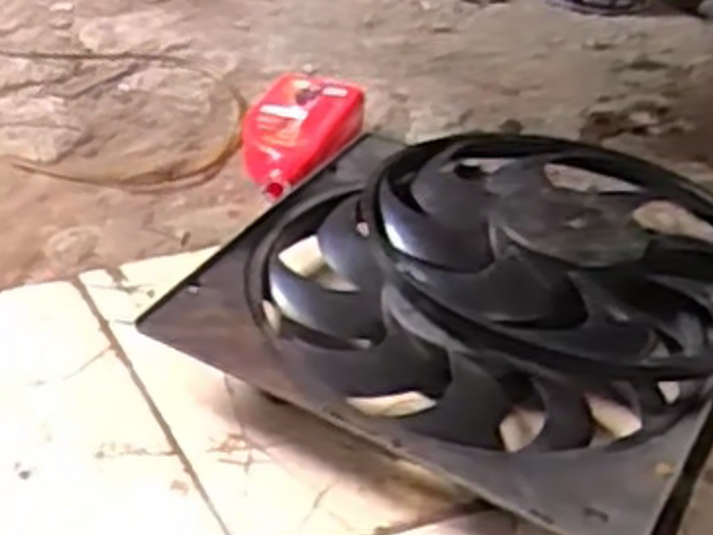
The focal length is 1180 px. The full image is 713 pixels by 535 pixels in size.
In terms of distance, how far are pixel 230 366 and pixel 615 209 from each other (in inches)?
16.34

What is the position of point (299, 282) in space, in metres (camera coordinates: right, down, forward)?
(-0.055, 0.013, 1.118)

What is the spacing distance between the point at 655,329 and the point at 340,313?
0.264 meters

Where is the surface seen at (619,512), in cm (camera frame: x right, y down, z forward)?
(17.9, 16.9, 89.6)

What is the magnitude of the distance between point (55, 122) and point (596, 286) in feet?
2.153

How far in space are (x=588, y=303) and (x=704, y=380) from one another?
0.389 feet

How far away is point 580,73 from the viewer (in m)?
1.546

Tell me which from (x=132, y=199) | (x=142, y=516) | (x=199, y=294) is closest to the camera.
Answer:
(x=142, y=516)

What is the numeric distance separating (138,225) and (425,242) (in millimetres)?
296

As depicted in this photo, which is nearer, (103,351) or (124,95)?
(103,351)

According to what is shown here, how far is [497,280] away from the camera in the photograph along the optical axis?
1.076m

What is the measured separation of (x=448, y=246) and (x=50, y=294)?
376 millimetres

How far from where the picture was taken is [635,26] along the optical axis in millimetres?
1669

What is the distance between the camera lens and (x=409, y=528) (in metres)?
0.941

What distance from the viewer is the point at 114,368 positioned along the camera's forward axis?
1032mm

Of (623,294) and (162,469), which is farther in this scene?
(623,294)

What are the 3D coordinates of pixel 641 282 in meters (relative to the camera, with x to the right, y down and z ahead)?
(0.236, 0.010, 1.072)

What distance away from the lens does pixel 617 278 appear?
1.069m

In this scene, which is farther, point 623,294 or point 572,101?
point 572,101

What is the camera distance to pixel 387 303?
41.79 inches

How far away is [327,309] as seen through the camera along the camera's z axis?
3.605 ft

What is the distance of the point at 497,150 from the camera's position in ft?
4.143

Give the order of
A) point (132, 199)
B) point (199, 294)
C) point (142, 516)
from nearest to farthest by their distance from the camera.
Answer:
point (142, 516)
point (199, 294)
point (132, 199)
